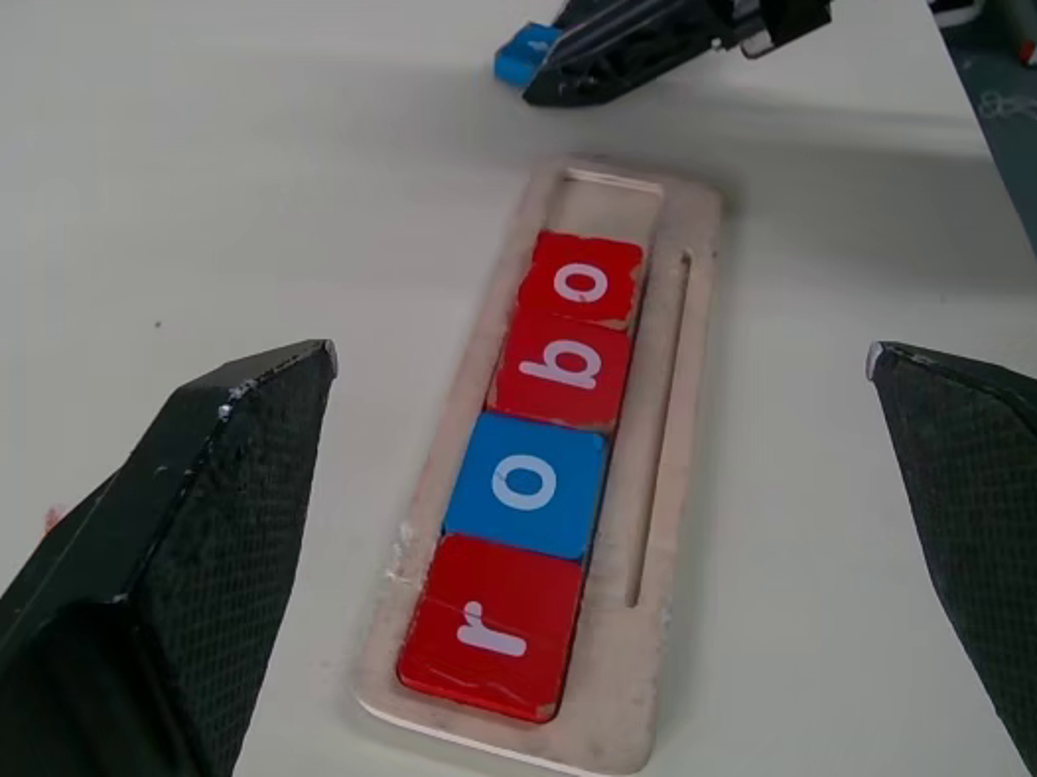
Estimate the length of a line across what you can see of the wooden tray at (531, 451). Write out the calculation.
True size ≈ 6.0 cm
Opposite edges: (438, 427), (688, 493)
Size in the image = sqrt((688 - 438)^2 + (493 - 427)^2) = 259 px
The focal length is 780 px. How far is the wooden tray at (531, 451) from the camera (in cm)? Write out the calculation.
Depth = focal length * true size / size in the image = 780 * 6.0 / 259 = 18.1 cm
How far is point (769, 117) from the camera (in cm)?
27.3
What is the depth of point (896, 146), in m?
0.267
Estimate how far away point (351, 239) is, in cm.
22.4
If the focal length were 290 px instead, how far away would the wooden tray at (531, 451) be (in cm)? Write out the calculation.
Depth = focal length * true size / size in the image = 290 * 6.0 / 259 = 6.7 cm
